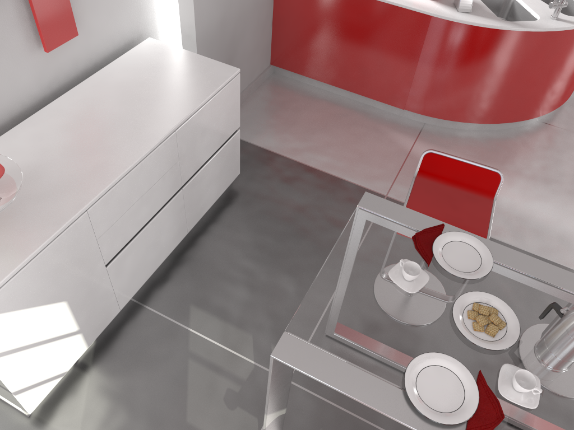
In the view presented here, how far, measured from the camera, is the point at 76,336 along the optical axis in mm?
2273

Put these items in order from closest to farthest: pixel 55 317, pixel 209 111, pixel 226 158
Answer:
pixel 55 317, pixel 209 111, pixel 226 158

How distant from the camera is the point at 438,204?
7.62ft

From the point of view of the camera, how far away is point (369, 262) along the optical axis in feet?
5.69

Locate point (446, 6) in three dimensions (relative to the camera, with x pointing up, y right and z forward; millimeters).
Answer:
(1441, 1101, 3431)

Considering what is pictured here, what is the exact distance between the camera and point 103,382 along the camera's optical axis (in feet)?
7.85

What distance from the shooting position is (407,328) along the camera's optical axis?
1568mm

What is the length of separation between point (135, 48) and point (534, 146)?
119 inches

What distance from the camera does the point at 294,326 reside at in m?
1.54

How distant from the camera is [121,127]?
2.31 meters

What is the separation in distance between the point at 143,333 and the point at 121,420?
1.45 feet

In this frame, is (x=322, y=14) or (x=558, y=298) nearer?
(x=558, y=298)

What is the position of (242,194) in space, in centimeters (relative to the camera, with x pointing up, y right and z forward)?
(14, -29, 331)

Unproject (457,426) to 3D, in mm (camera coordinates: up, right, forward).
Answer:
(-585, 469, 1370)

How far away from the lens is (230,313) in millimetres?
2696

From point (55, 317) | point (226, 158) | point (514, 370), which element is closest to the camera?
point (514, 370)

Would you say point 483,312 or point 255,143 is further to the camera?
point 255,143

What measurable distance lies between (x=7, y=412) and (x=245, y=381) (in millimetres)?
1090

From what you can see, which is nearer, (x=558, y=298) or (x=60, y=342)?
(x=558, y=298)

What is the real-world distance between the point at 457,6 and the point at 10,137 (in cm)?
288

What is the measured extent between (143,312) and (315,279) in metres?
1.35

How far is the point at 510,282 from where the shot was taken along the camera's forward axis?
1718mm

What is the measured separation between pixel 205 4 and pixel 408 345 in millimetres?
2414
